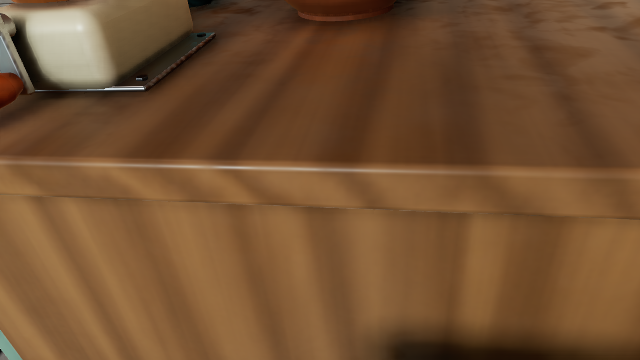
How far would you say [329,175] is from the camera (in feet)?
0.604

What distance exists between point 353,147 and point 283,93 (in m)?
0.077

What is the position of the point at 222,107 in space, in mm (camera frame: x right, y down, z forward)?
(-53, -40, 241)

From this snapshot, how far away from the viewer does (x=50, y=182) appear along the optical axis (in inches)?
8.45

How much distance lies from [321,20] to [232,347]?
273mm

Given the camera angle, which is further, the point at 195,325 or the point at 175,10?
the point at 175,10

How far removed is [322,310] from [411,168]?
0.112 metres

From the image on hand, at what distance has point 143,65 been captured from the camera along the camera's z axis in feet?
0.978

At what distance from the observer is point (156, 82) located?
0.921 feet

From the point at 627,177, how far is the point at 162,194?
193 mm

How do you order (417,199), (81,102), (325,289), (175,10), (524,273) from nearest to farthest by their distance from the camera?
(417,199)
(524,273)
(325,289)
(81,102)
(175,10)

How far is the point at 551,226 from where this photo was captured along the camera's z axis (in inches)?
7.52

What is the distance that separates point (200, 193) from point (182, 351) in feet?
0.490

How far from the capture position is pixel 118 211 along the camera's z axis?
0.232 meters

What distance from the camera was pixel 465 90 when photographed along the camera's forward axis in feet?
0.766

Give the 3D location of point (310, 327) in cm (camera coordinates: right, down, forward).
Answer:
(-0.6, 8.7, 25.8)

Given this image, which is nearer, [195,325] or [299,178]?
[299,178]

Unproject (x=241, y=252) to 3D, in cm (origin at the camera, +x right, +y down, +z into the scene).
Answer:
(-4.2, 3.8, 23.3)

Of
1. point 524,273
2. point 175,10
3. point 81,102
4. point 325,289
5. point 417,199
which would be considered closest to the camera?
point 417,199

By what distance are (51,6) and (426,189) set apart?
24.6 cm

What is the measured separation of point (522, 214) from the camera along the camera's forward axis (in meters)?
0.179

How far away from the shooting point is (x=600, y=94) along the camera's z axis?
21.6 centimetres
